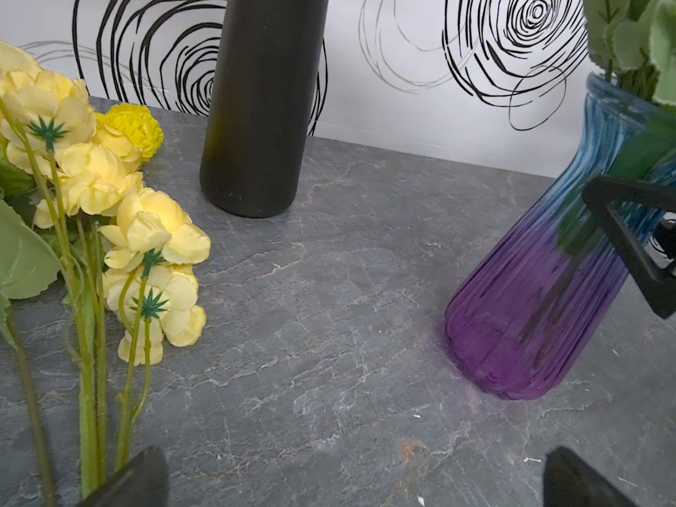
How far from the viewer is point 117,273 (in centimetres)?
25.6

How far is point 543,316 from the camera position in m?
0.272

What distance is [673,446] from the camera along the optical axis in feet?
1.101

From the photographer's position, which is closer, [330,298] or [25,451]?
[25,451]

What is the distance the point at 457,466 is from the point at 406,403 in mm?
50

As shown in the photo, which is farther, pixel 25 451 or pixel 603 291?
pixel 603 291

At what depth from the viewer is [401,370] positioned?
1.016ft

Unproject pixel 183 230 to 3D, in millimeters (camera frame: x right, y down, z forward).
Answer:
(-102, -15, 265)

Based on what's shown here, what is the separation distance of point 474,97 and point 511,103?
3.35 inches

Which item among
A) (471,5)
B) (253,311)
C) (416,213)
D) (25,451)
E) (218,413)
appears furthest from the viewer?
(471,5)

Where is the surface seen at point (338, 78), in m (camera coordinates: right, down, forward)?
(0.003, -0.249, 0.579)

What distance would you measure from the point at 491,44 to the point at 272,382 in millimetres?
600

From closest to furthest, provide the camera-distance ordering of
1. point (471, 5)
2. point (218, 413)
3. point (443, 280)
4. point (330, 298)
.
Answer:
point (218, 413)
point (330, 298)
point (443, 280)
point (471, 5)

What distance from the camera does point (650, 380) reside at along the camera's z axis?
39.4cm

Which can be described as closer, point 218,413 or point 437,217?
point 218,413

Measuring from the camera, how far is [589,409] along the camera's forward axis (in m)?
0.338

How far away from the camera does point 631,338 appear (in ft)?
1.443

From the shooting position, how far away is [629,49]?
19.6 cm

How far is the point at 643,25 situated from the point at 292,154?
27.4 cm

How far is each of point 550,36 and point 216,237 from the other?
0.632m

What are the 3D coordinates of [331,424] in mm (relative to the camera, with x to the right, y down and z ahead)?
(-3, 106, 260)

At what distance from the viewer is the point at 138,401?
9.32 inches

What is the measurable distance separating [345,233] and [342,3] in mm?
315
